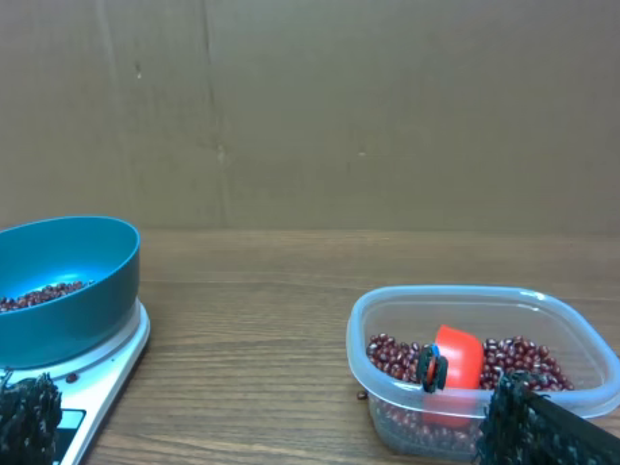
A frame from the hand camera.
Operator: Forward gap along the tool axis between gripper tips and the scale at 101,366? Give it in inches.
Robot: 8.1 in from the fingertips.
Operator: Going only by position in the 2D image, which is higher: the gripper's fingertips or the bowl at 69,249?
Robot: The bowl at 69,249 is higher in the 2D image.
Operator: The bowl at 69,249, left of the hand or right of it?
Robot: Easy: left.
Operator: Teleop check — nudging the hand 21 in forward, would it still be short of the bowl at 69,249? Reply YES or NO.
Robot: NO
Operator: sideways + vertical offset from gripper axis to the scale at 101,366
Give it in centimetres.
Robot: Move the gripper 14.2 cm left and 16.7 cm down.
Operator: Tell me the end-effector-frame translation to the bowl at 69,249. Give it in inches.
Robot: The hand-frame displacement from the fingertips to the bowl at 69,249 is 8.2 in left, 4.6 in down and 12.5 in forward.
